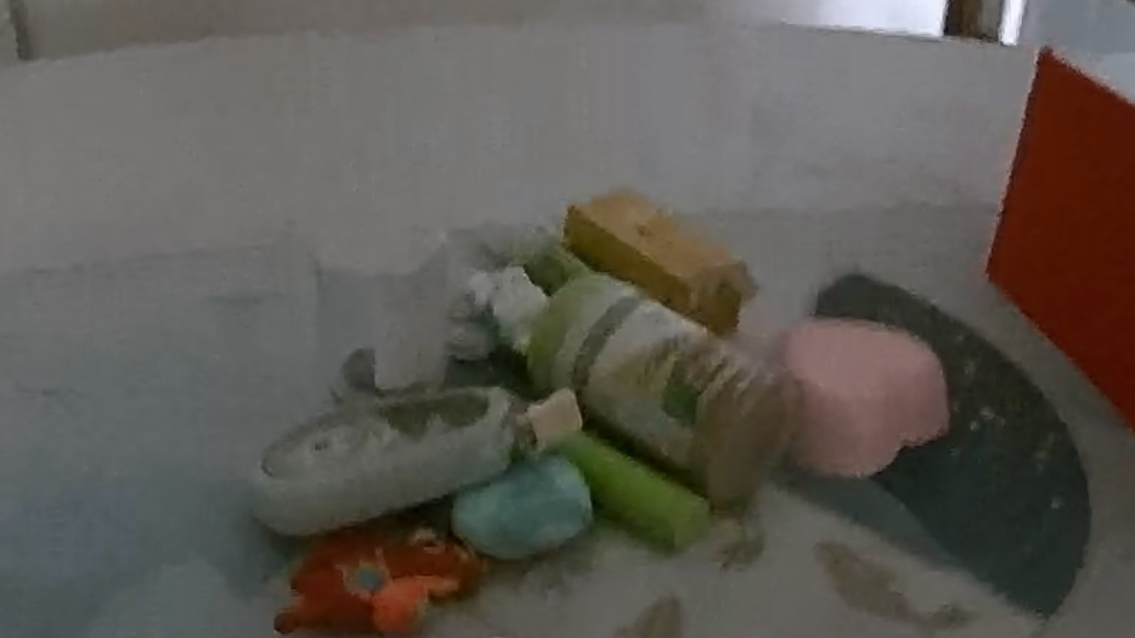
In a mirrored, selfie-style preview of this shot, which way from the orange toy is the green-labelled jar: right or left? Left
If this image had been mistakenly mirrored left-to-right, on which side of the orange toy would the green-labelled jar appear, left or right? Left
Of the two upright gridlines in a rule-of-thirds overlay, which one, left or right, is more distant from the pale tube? Right
